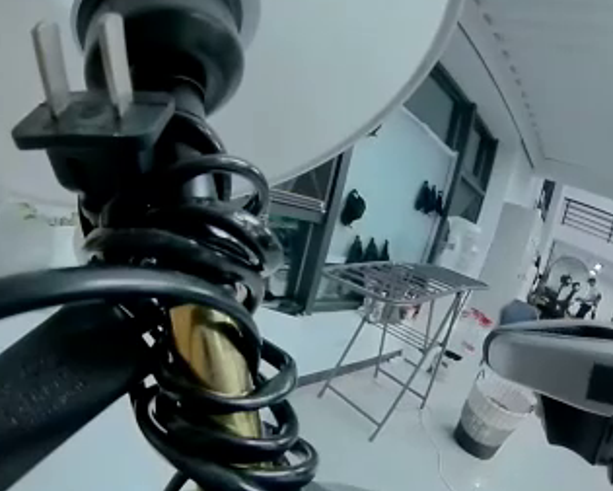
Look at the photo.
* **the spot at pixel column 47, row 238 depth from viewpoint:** 0.49m
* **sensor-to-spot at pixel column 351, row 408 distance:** 1.63m
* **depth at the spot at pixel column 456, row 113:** 3.09m
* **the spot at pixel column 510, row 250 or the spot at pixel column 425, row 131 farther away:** The spot at pixel column 510, row 250
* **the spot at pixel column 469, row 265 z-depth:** 2.57m
